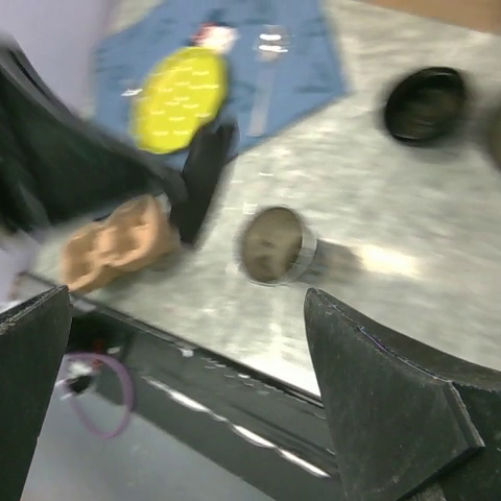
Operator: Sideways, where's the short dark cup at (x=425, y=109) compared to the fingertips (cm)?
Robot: Right by 24.5 centimetres.
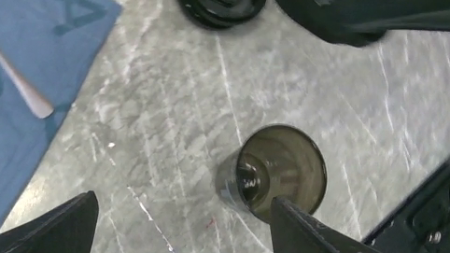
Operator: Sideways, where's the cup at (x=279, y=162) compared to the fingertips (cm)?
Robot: Right by 8.8 centimetres.
